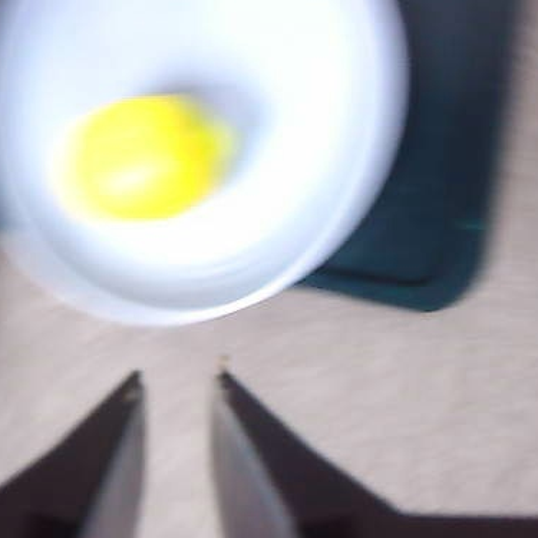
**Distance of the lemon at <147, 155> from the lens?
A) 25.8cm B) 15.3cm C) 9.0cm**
A

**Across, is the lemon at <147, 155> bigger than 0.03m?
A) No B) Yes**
B

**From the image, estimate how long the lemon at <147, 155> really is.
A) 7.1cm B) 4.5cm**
A

